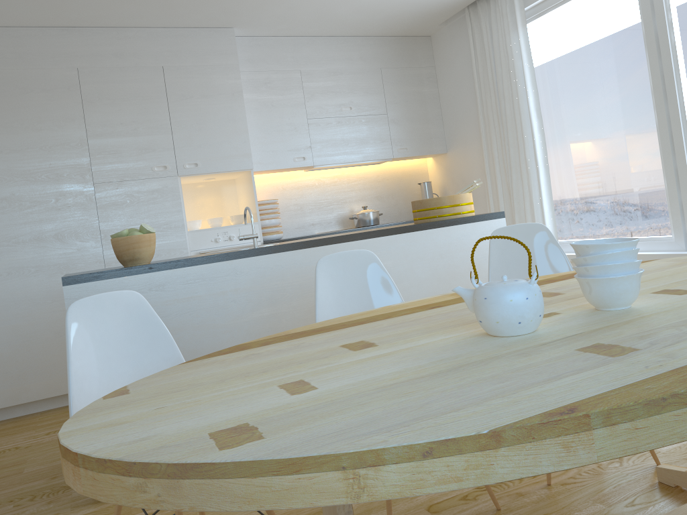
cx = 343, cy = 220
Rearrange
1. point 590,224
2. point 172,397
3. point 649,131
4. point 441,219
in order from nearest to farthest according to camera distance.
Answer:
point 172,397 < point 441,219 < point 649,131 < point 590,224

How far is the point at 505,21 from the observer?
15.4 feet

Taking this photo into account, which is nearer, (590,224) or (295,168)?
(590,224)

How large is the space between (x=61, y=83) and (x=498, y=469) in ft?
14.3

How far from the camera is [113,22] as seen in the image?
14.2 ft

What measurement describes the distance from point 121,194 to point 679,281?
3789 millimetres

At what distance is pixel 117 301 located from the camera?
186 cm

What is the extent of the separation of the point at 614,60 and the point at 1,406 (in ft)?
15.6

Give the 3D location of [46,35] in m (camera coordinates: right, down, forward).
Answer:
(-2.12, -1.32, 4.25)

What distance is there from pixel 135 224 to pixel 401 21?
9.30 feet

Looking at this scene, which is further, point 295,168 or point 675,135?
point 295,168

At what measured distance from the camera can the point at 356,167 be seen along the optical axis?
5.81m

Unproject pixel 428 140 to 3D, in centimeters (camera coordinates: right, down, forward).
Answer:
(82, -76, 570)

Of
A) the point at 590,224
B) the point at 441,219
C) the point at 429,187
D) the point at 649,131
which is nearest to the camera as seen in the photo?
the point at 441,219

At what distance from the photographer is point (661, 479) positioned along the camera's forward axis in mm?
1987

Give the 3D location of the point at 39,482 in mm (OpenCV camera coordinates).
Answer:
(-1432, 1239, 2801)

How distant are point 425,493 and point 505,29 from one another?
4529mm

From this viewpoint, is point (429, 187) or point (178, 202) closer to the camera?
point (178, 202)

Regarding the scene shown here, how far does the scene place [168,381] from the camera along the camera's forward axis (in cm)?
127

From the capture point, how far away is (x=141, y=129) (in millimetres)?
4465

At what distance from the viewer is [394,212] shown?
5.95m

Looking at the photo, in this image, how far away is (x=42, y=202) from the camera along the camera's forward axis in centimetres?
417

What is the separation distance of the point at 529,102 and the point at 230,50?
7.86 feet
